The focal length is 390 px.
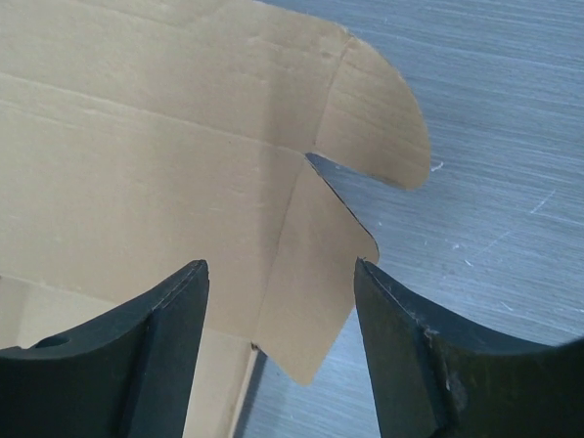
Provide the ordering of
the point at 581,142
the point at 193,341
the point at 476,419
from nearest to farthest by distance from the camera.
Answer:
the point at 476,419 < the point at 193,341 < the point at 581,142

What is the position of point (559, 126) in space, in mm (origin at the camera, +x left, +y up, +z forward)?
(-231, 80, 334)

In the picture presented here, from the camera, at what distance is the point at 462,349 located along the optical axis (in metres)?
0.062

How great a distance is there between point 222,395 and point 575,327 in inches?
12.67

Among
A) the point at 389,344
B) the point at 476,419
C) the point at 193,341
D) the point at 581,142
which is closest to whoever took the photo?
the point at 476,419

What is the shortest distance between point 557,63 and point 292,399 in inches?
15.07

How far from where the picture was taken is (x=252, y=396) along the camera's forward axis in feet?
1.202

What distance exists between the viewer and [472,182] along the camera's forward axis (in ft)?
1.124

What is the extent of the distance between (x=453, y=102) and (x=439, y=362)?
1.079 ft

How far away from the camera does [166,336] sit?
0.099 metres

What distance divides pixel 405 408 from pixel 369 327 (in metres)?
0.038

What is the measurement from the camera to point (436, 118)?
34.8cm

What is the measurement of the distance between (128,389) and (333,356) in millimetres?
304

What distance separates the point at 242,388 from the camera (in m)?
0.367

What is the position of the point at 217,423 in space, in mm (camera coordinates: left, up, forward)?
(73, -200, 371)

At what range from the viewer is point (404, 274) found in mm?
349

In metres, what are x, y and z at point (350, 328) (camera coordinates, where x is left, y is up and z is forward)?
(-0.054, -0.101, 0.355)

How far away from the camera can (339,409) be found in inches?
13.96

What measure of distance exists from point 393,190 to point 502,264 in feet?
0.373

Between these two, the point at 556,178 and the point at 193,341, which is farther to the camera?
the point at 556,178

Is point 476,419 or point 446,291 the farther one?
point 446,291

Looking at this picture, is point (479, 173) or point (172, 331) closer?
point (172, 331)

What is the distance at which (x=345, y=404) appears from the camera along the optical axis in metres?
0.354
